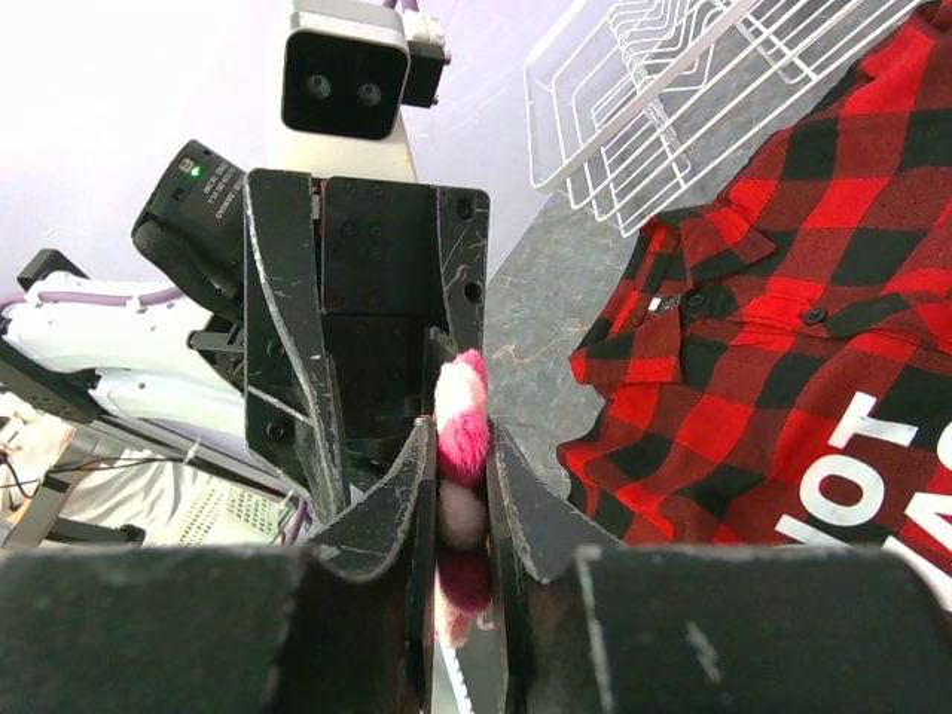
Input: For someone facing the lens head-on, which arm, left or right, would have to reach across their body to touch the white lettering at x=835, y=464?
A) right
B) left
Output: A
Input: Starting at the middle of the photo, does the path to the white lettering head towards or away from the left border?
A) away from
B) towards
Output: A
